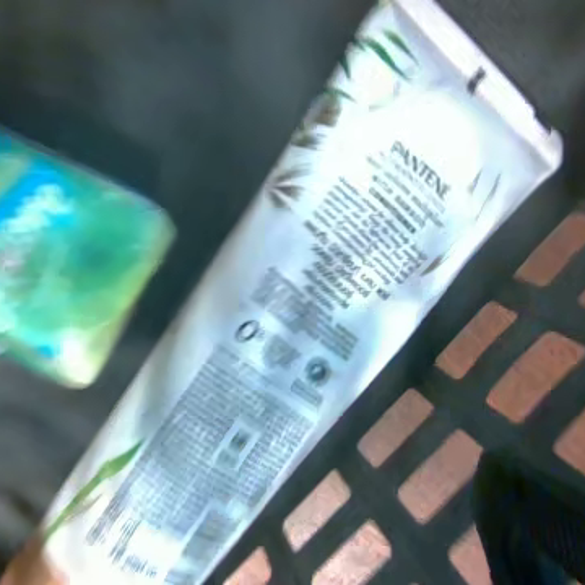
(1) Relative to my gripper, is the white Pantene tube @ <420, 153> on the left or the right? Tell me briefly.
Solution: Relative to the gripper, the white Pantene tube @ <420, 153> is on the right.
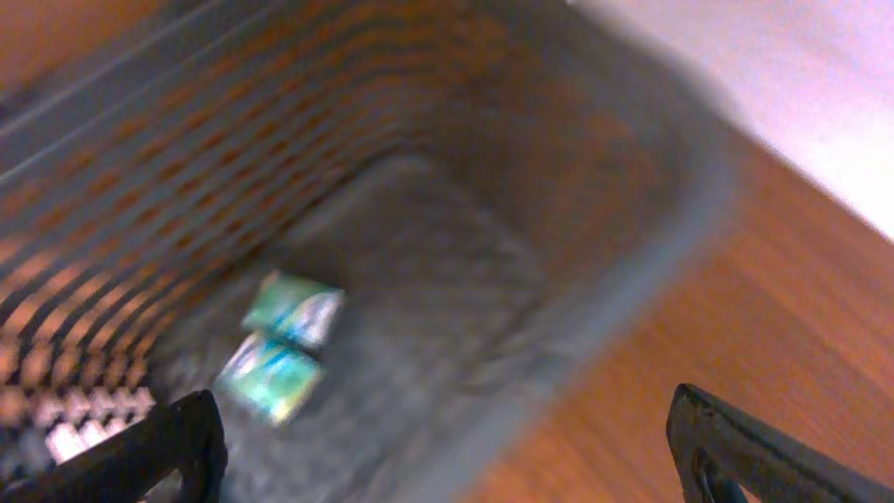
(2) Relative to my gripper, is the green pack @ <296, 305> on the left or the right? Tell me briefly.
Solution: Relative to the gripper, the green pack @ <296, 305> is on the left.
